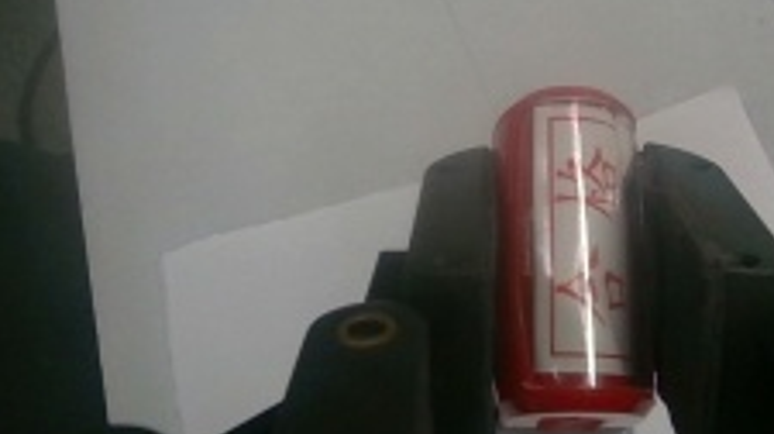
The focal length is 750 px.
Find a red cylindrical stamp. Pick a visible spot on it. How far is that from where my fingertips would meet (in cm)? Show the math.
Where the fingertips would meet: pixel (560, 211), depth ≈ 11.2 cm
Red cylindrical stamp: pixel (569, 390), depth ≈ 8.5 cm
Ahead = object depth − fingertip depth = 8.5 − 11.2 = -2.7 cm
Right of the fingertips ≈ -0.1 cm
Down from the fingertips ≈ 1.9 cm
Distance = √(ahead² + right² + down²) = √((-2.7)² + (-0.1)² + 1.9²) = 3.3 cm
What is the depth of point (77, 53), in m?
0.21
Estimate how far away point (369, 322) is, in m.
0.07
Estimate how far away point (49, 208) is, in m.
0.26
